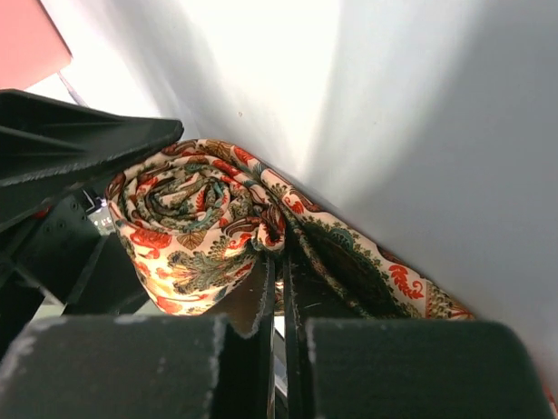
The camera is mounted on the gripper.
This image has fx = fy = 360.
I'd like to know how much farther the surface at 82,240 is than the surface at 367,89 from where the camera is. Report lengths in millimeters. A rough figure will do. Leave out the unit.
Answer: 138
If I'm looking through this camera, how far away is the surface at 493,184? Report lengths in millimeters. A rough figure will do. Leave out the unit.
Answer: 58
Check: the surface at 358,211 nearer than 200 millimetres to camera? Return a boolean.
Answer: True
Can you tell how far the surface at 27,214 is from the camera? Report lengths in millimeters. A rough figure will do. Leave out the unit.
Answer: 135
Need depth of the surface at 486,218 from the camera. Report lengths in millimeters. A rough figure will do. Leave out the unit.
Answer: 63
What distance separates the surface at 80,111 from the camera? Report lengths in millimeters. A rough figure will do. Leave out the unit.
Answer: 161
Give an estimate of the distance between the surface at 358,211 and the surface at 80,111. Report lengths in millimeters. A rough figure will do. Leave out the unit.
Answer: 137
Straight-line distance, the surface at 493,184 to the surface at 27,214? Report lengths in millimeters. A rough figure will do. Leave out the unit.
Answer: 153
